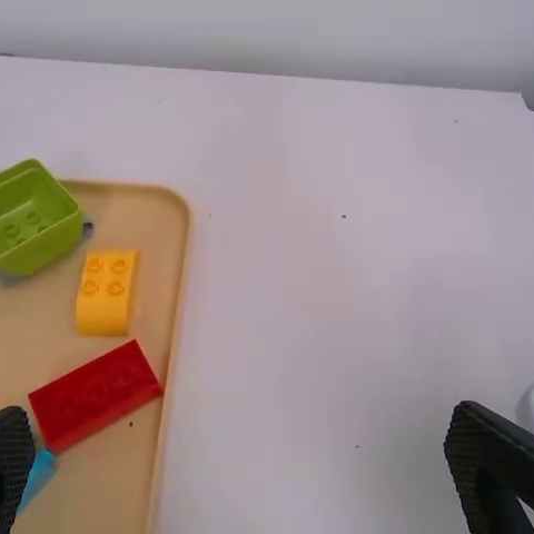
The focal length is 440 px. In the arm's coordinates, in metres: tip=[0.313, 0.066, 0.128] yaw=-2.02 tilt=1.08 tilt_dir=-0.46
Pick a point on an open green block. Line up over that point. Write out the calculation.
Open green block: at (17, 216)
Going straight down, the gripper lands at: (234, 519)
Error right in the image: about -0.152 m
Error up in the image: about 0.180 m
Image right, in the arm's axes = (cos(yaw), sin(yaw)) = (cos(-2.02), sin(-2.02)) = (-0.434, -0.901)
Image up, in the arm's axes = (-sin(yaw), cos(yaw)) = (0.901, -0.434)
Move = error right * image right + error up * image up = -0.152 * (-0.434, -0.901) + 0.180 * (0.901, -0.434) = (0.228, 0.059) m
Goal = tip + move = (0.313, 0.066) + (0.228, 0.059) = (0.541, 0.125) m
Distance to move = sqrt(0.228^2 + 0.059^2) = 0.236 m
Lined up before the move (within 0.02 m)? 0.236 >= 0.02, so no
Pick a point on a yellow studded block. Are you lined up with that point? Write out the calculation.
Yellow studded block: at (106, 294)
Going straight down, the gripper lands at: (234, 519)
Error right in the image: about -0.081 m
Error up in the image: about 0.121 m
Image right, in the arm's axes = (cos(yaw), sin(yaw)) = (cos(-2.02), sin(-2.02)) = (-0.434, -0.901)
Image up, in the arm's axes = (-sin(yaw), cos(yaw)) = (0.901, -0.434)
Move = error right * image right + error up * image up = -0.081 * (-0.434, -0.901) + 0.121 * (0.901, -0.434) = (0.144, 0.020) m
Goal = tip + move = (0.313, 0.066) + (0.144, 0.020) = (0.457, 0.086) m
Distance to move = sqrt(0.144^2 + 0.020^2) = 0.145 m
Lined up (within 0.02 m)? 0.145 >= 0.02, so no
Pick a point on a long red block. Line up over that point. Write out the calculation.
Long red block: at (97, 396)
Going straight down, the gripper lands at: (234, 519)
Error right in the image: about -0.076 m
Error up in the image: about 0.056 m
Image right, in the arm's axes = (cos(yaw), sin(yaw)) = (cos(-2.02), sin(-2.02)) = (-0.434, -0.901)
Image up, in the arm's axes = (-sin(yaw), cos(yaw)) = (0.901, -0.434)
Move = error right * image right + error up * image up = -0.076 * (-0.434, -0.901) + 0.056 * (0.901, -0.434) = (0.083, 0.044) m
Goal = tip + move = (0.313, 0.066) + (0.083, 0.044) = (0.396, 0.110) m
Distance to move = sqrt(0.083^2 + 0.044^2) = 0.094 m
Lined up before the move (within 0.02 m)? 0.094 >= 0.02, so no
